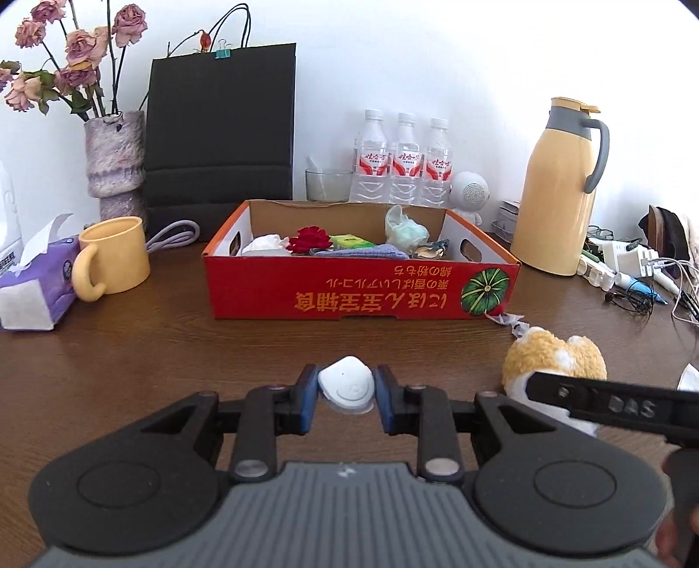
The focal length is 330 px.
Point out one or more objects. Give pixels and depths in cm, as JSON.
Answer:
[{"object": "yellow mug", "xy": [114, 258], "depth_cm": 32.9}, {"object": "red cardboard box", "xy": [362, 299], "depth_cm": 32.5}, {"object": "yellow thermos", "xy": [558, 192], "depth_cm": 44.5}, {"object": "crumpled wrapper", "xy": [511, 323], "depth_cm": 34.2}, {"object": "small white case", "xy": [347, 386], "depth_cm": 13.1}]

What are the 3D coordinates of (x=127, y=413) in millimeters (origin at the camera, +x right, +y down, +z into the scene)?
(-171, 93, 199)

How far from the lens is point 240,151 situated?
0.463m

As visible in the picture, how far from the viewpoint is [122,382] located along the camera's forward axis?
0.739 ft

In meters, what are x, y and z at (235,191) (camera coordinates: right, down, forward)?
(-0.183, -0.165, 0.493)

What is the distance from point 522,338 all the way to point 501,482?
216 mm

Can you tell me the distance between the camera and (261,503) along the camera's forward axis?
48 millimetres

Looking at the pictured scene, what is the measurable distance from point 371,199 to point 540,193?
0.307 m

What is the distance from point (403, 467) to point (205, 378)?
231mm

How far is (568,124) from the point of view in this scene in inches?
15.90

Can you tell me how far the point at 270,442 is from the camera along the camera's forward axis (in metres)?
0.069

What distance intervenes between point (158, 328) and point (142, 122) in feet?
1.371

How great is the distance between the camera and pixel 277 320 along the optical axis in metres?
0.329

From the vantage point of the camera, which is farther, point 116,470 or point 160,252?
point 160,252

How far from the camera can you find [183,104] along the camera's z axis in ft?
1.360

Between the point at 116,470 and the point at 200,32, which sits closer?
the point at 116,470

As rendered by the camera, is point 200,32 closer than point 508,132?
Yes

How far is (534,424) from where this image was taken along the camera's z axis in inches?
2.95
